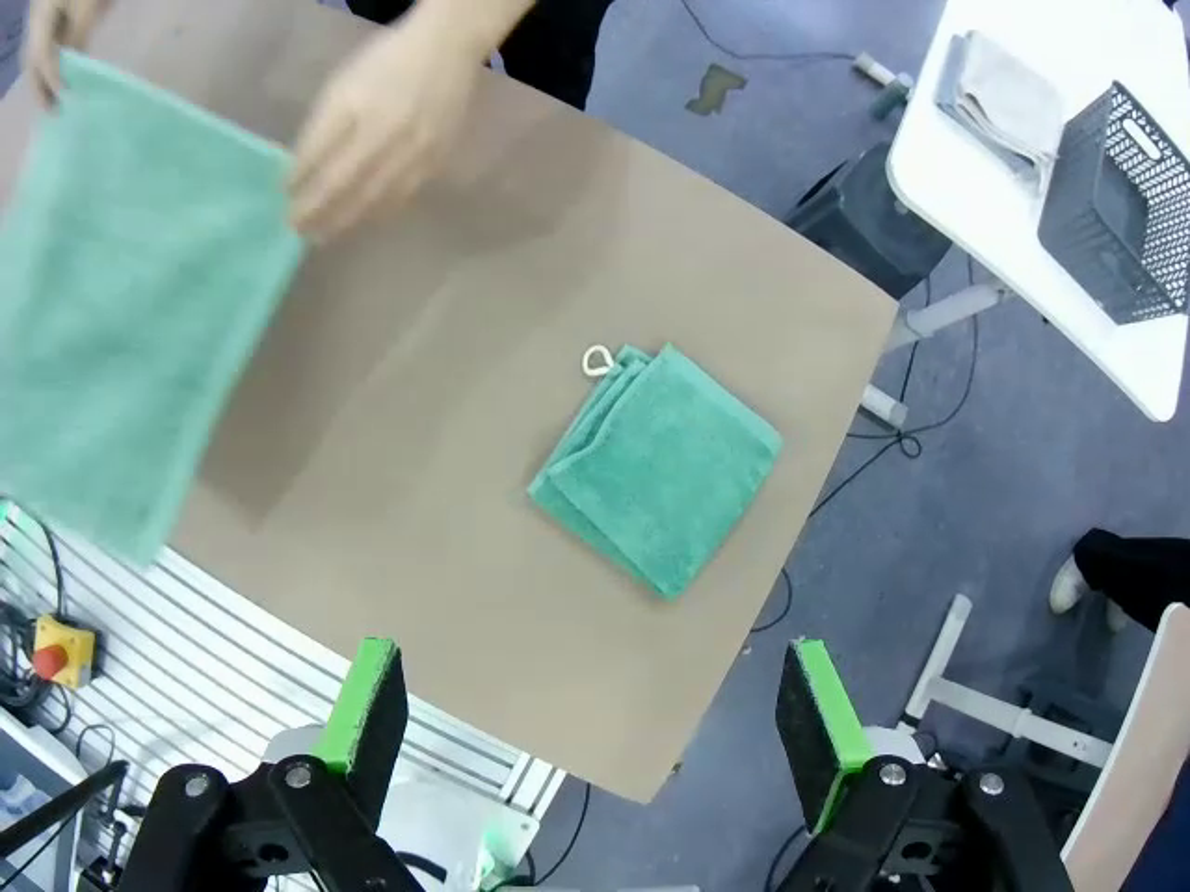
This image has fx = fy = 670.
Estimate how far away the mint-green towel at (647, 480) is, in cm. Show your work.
Actual size ≈ 19.3 cm
Edge pixels: (599, 551), (716, 383)
Size in the image = √((716 - 599)² + (551 - 383)²) = 205 px
Distance from the camera = focal length · actual size / size in the image = 670 · 19.3 / 205 = 63.1 cm
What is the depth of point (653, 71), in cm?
160.7
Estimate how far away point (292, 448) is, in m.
0.598
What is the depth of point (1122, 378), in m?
0.736
